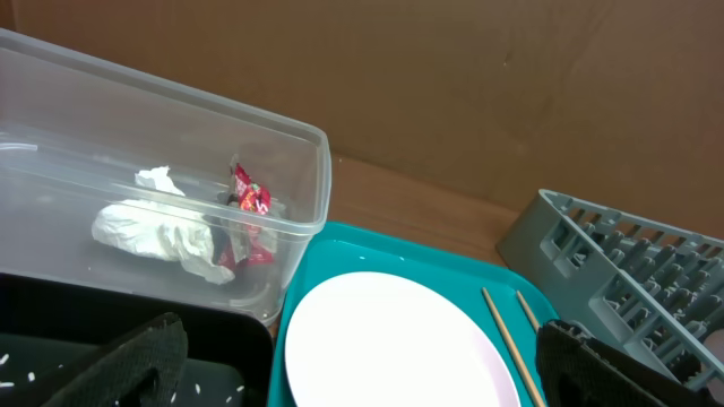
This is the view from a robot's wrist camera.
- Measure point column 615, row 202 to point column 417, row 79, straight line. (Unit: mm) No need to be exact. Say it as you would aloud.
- four hundred fifty millimetres
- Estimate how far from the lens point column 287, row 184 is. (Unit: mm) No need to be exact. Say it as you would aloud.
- four hundred millimetres
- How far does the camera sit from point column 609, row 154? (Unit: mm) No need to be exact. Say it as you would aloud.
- six hundred thirty millimetres
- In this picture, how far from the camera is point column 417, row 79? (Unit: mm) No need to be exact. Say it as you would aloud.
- five hundred fifty-seven millimetres
